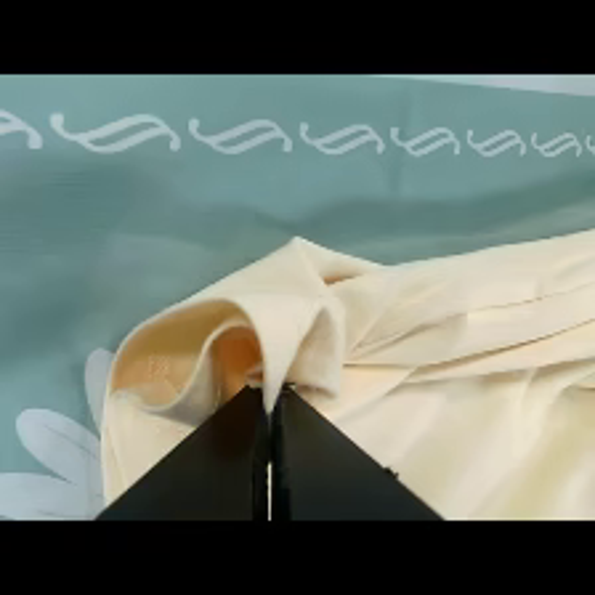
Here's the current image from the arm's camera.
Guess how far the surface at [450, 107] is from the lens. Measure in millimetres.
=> 213
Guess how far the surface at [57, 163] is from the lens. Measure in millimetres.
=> 151
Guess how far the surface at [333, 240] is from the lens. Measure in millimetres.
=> 202
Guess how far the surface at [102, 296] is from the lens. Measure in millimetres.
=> 166
